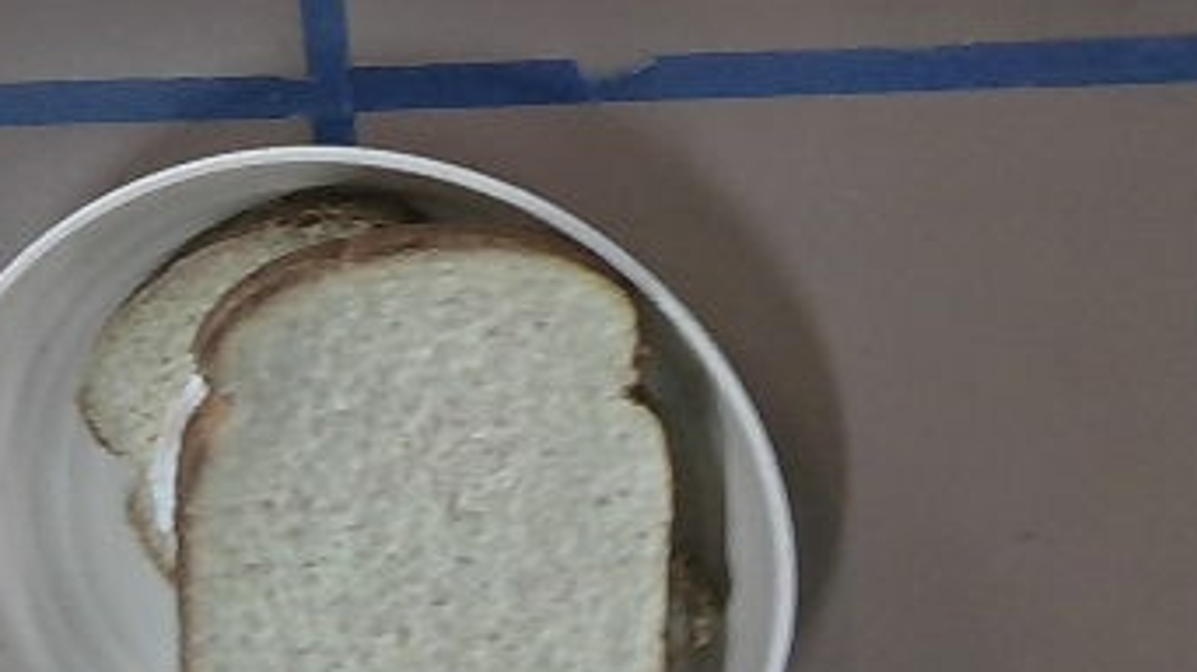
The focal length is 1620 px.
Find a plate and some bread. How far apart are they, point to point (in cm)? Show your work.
Plate: at (50, 621), depth ≈ 39.0 cm
Bread: at (425, 456), depth ≈ 33.2 cm
Difference in the image plane ≈ 10.7 cm
Depth difference = 39.0 - 33.2 = 5.8 cm
Straight-line distance = √(difference in the image plane² + depth difference²) = √(10.7² + 5.8²) = 12.2 cm
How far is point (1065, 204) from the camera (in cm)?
34.3
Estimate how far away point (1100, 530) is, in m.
0.363
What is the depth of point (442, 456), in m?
0.332
